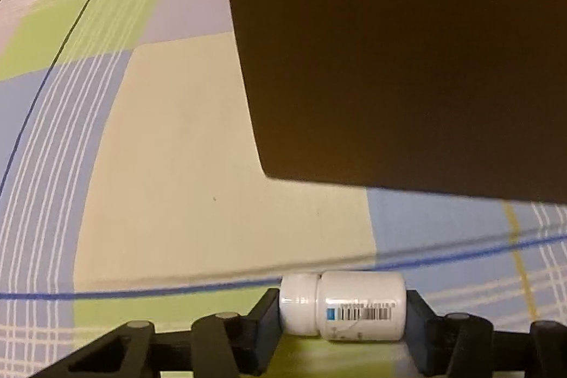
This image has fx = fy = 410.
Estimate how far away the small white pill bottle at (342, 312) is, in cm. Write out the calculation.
Physical size ≈ 2.5 cm
Edge pixels: (342, 271), (342, 340)
Apparent size = 340 - 271 = 69 px
Depth = focal length * physical size / apparent size = 410 * 2.5 / 69 = 14.9 cm
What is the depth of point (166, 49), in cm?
23.9
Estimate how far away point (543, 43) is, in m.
0.108
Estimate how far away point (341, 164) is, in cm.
17.9
